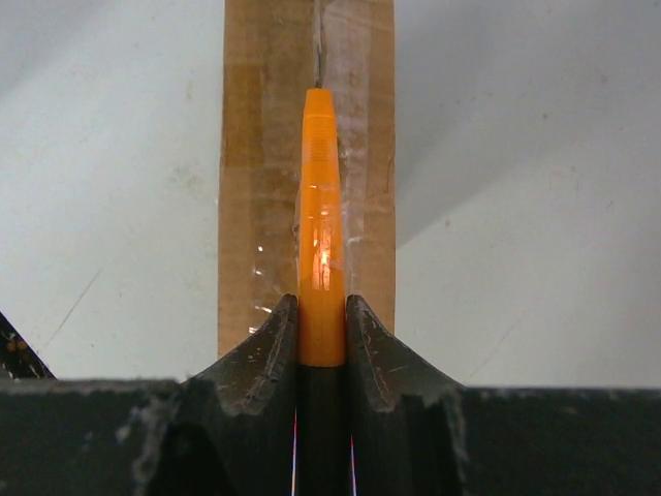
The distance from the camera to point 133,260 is 34 cm.
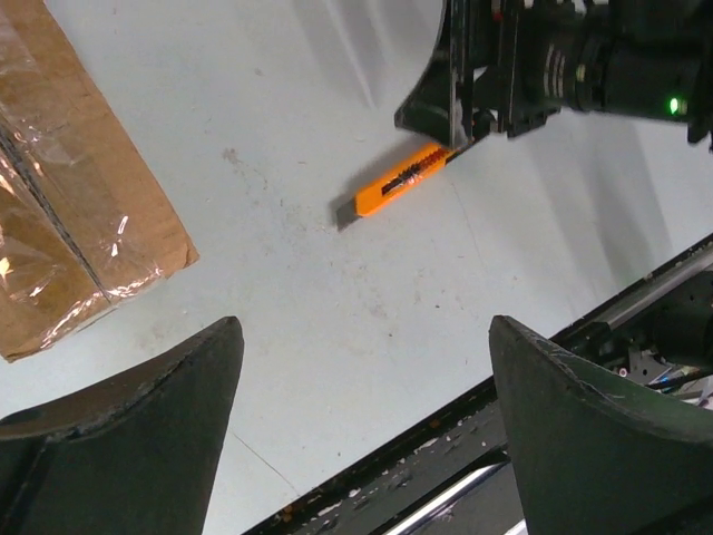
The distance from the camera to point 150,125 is 35 cm.
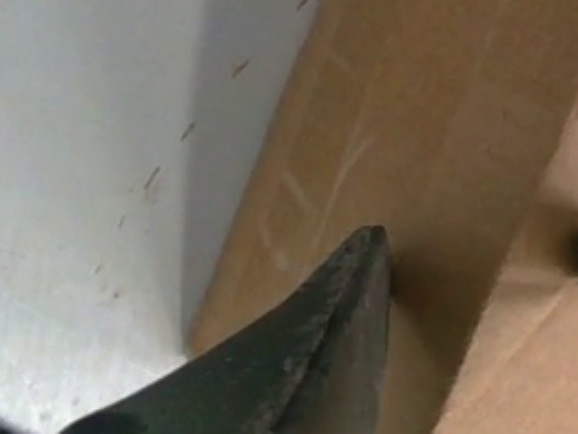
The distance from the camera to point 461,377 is 14 cm.
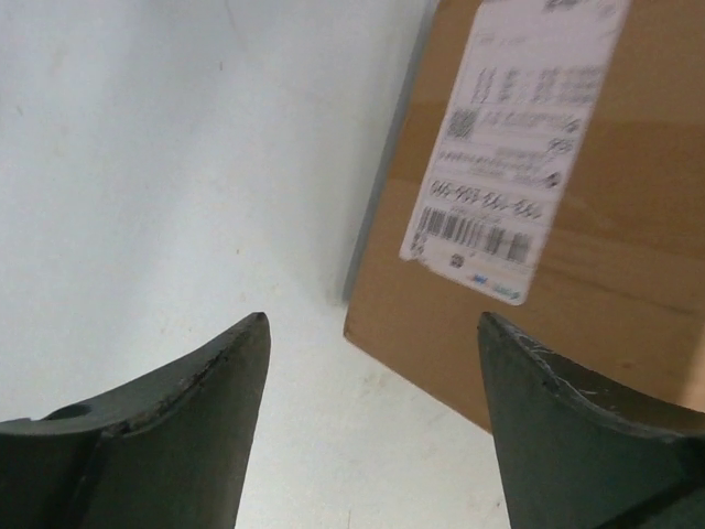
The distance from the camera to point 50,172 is 20 cm.
